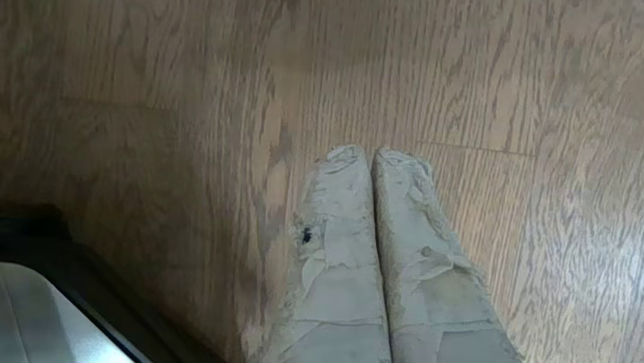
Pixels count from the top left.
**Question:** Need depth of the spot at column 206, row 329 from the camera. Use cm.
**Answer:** about 65.6 centimeters

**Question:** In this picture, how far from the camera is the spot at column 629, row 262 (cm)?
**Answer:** about 63.2 centimeters

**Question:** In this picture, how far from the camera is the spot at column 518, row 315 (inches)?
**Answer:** about 25.2 inches

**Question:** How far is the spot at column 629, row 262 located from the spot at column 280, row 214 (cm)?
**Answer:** about 38.8 centimeters

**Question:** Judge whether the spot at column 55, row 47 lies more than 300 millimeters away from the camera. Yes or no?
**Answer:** yes

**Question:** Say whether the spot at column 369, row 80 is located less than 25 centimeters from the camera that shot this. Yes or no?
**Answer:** no

